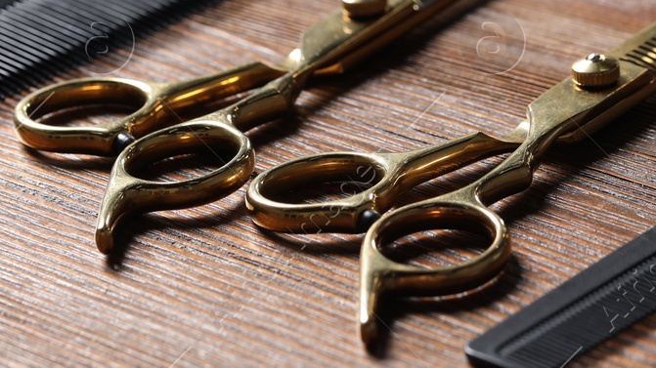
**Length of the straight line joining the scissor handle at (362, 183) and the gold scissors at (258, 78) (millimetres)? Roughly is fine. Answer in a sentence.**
Going straight from the scissor handle at (362, 183) to the gold scissors at (258, 78) covers 28 mm.

